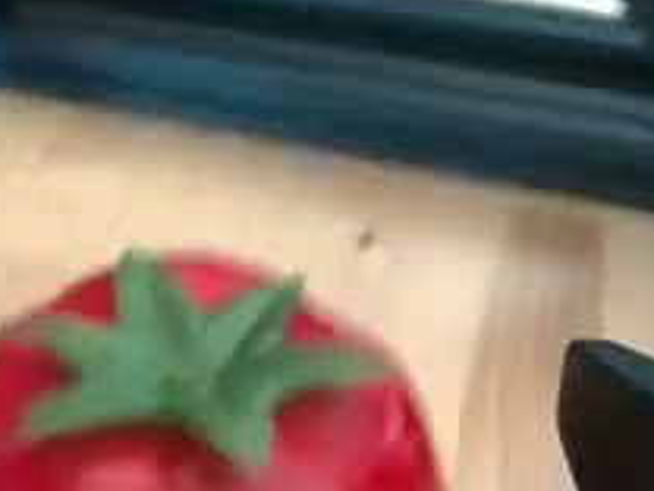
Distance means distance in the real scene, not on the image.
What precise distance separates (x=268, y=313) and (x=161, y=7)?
0.199 meters

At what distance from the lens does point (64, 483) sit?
4.22 inches

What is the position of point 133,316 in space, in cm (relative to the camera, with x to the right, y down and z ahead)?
(-2.4, 0.9, 12.2)

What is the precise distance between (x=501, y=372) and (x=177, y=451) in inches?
4.51

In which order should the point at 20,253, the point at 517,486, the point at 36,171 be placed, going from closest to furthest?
1. the point at 517,486
2. the point at 20,253
3. the point at 36,171

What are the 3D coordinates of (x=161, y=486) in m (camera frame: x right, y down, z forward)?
(-0.018, 0.025, 0.107)

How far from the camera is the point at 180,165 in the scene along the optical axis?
261 mm

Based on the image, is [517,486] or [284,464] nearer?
[284,464]

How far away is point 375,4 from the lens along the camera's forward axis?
0.998ft

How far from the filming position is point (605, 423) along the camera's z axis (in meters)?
0.105

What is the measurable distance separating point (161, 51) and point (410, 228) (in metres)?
0.084

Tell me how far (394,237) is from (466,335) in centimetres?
3.5

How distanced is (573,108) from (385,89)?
0.152 feet

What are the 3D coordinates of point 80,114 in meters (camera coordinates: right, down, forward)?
(-0.069, -0.036, 0.276)

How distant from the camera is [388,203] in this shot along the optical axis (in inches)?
10.12

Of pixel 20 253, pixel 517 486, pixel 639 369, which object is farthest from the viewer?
pixel 20 253

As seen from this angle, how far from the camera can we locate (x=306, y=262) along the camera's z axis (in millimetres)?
234

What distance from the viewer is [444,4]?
0.304m

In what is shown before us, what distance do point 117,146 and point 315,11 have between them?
77mm

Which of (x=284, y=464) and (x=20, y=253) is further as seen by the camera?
(x=20, y=253)

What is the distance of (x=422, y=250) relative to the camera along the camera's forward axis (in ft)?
0.797

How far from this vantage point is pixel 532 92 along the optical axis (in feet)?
0.901
